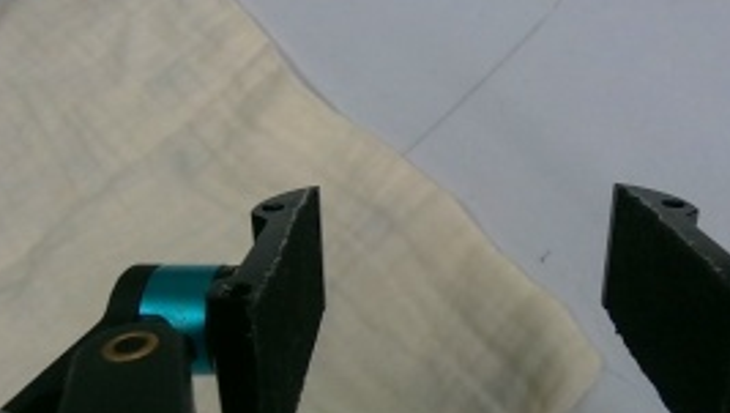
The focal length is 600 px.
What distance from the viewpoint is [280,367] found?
8.0 centimetres

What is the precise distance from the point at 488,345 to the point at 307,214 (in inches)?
2.80

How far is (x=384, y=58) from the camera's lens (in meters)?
0.206

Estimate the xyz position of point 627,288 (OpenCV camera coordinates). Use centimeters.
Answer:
(4.4, 1.4, 9.6)

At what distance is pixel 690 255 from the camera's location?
0.077 m

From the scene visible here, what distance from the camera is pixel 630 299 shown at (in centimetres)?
9.4

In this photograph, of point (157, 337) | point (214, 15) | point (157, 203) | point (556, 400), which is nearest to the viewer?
point (157, 337)

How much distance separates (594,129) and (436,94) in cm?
5.1

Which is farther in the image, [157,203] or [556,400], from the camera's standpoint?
[157,203]

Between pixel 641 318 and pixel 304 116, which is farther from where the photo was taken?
pixel 304 116

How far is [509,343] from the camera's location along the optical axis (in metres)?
0.153

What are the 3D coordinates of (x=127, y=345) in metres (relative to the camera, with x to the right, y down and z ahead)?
(-0.027, 0.016, 0.070)

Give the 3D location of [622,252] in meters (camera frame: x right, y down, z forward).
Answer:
(0.045, 0.008, 0.101)

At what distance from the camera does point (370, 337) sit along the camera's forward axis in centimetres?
16.3

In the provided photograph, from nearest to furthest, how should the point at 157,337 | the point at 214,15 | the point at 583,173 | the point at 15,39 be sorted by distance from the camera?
the point at 157,337 → the point at 583,173 → the point at 214,15 → the point at 15,39

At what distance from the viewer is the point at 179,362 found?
6.6 centimetres

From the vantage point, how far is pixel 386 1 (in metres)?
0.218

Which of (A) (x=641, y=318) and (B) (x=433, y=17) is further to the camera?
(B) (x=433, y=17)

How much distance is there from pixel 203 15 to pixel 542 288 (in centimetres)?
16.8

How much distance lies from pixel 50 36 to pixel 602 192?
22.7 cm

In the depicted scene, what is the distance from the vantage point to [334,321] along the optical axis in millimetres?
167

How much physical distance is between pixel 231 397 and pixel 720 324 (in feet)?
0.198
